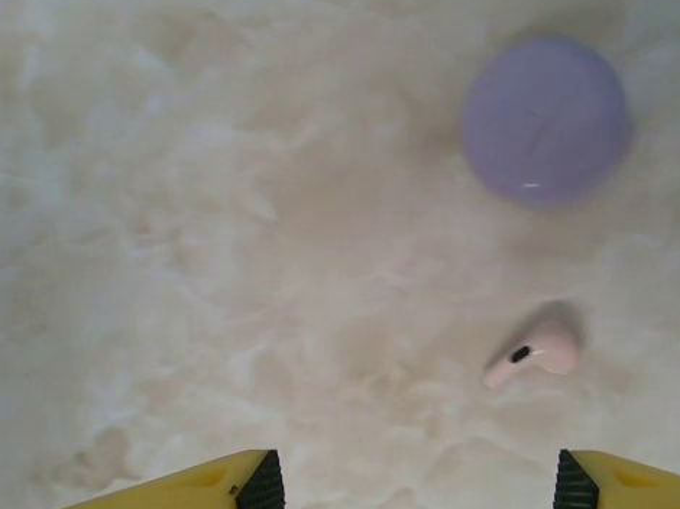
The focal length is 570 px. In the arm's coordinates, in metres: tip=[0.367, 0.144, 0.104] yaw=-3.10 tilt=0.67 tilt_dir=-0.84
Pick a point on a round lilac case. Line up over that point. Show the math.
Round lilac case: pixel (543, 120)
Where the gripper would land: (553, 389)
Gap right in the picture ≈ 0.004 m
Gap up in the picture ≈ 0.079 m
Picture right, in the arm's axes = (cos(yaw), sin(yaw)) = (cos(-3.10), sin(-3.10)) = (-0.999, -0.042)
Picture up, in the arm's axes = (-sin(yaw), cos(yaw)) = (0.042, -0.999)
Move = gap right * picture right + gap up * picture up = 0.004 * (-0.999, -0.042) + 0.079 * (0.042, -0.999) = (-0.001, -0.079) m
Goal = tip + move = (0.367, 0.144) + (-0.001, -0.079) = (0.366, 0.065) m
Distance to move = sqrt((-0.001)^2 + (-0.079)^2) = 0.079 m
Lined up before the move (within 0.02 m)? 0.079 >= 0.02, so no
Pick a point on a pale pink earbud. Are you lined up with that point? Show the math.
Pale pink earbud: pixel (536, 350)
Where the gripper would land: (553, 389)
Gap right in the picture ≈ -0.004 m
Gap up in the picture ≈ 0.012 m
Picture right, in the arm's axes = (cos(yaw), sin(yaw)) = (cos(-3.10), sin(-3.10)) = (-0.999, -0.042)
Picture up, in the arm's axes = (-sin(yaw), cos(yaw)) = (0.042, -0.999)
Move = gap right * picture right + gap up * picture up = -0.004 * (-0.999, -0.042) + 0.012 * (0.042, -0.999) = (0.005, -0.012) m
Goal = tip + move = (0.367, 0.144) + (0.005, -0.012) = (0.372, 0.132) m
Distance to move = sqrt(0.005^2 + (-0.012)^2) = 0.013 m
Lined up (within 0.02 m)? 0.013 < 0.02, so yes
